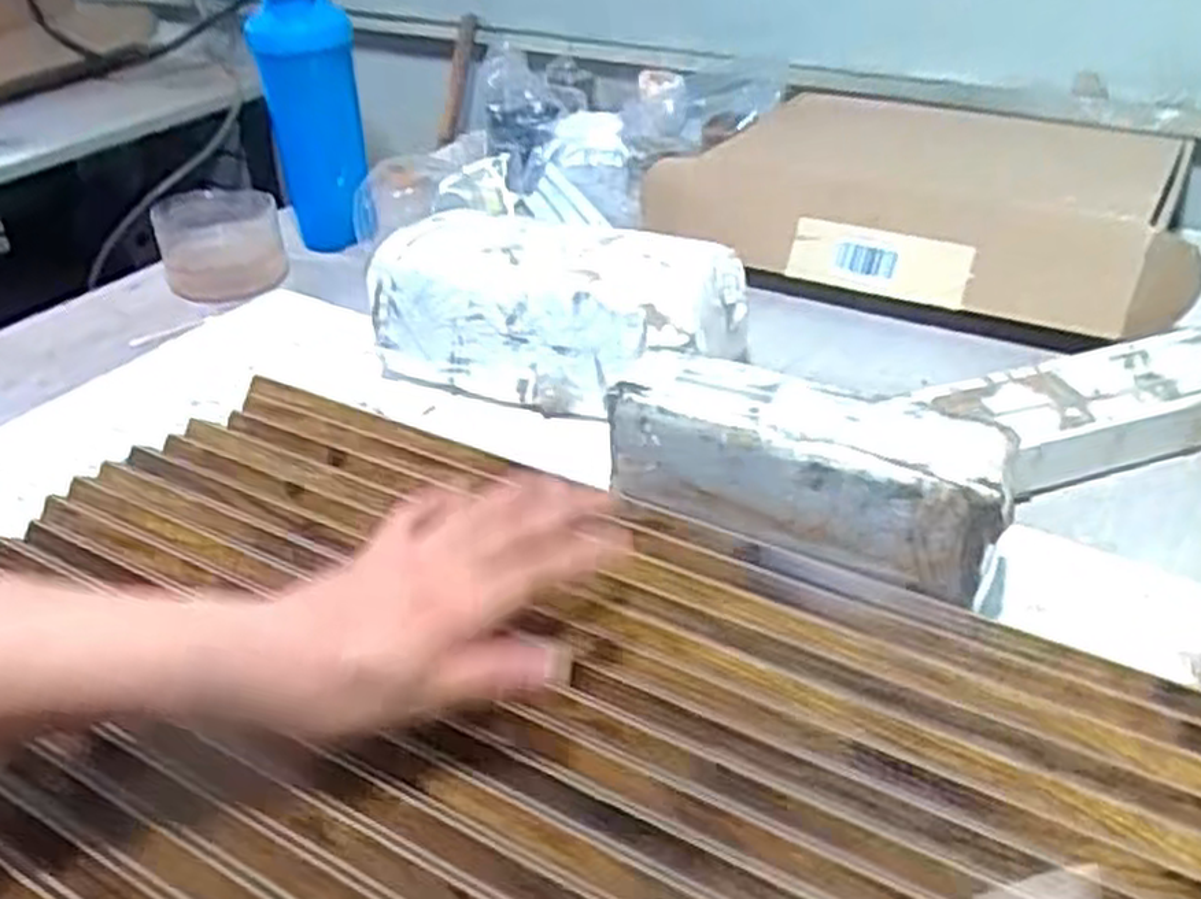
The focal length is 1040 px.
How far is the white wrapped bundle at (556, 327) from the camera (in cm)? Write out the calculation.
Opposite edges: (366, 289), (747, 336)
Real size ~ 26.9 cm
Size in the image = sqrt((747 - 366)**2 + (336 - 289)**2) = 384 px
Depth = focal length * real size / size in the image = 1040 * 26.9 / 384 = 72.9 cm
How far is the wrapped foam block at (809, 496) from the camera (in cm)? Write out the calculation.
Opposite edges: (608, 392), (1010, 524)
Real size ~ 21.7 cm
Size in the image = sqrt((1010 - 608)**2 + (524 - 392)**2) = 423 px
Depth = focal length * real size / size in the image = 1040 * 21.7 / 423 = 53.4 cm
